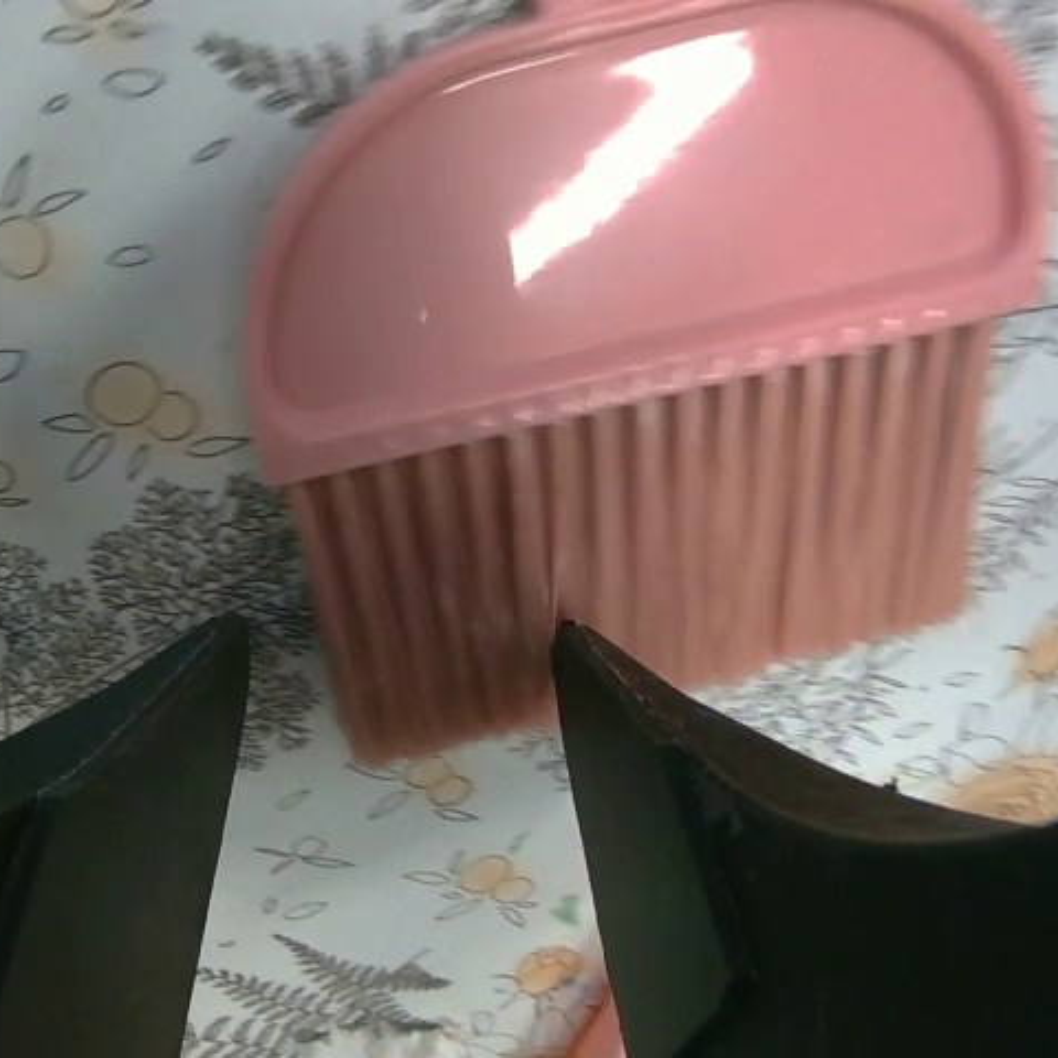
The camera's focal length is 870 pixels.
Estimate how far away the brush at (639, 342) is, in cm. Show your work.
Actual span ≈ 12.0 cm
Endpoints: (257, 433), (1044, 246)
Span in pixels = √((1044 − 257)² + (433 − 246)²) = 809 px
Depth = focal length × actual span ÷ span in pixels = 870 × 12.0 ÷ 809 = 12.9 cm
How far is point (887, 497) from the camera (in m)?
0.145
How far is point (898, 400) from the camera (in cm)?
13.6
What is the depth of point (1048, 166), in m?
0.129
